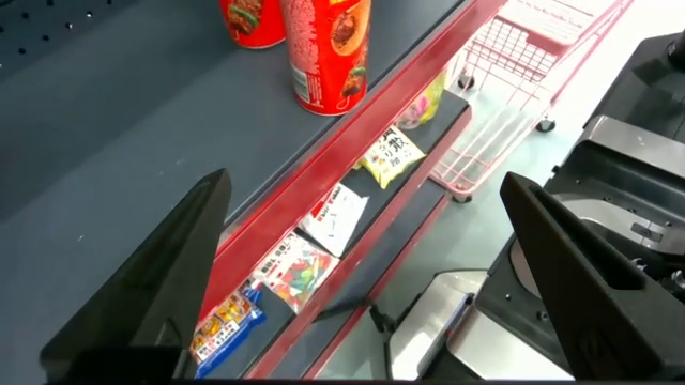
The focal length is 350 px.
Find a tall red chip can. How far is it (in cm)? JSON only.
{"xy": [326, 22], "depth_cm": 23.4}
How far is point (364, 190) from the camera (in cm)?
74.1
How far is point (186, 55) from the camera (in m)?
0.351
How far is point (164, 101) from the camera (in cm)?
32.3
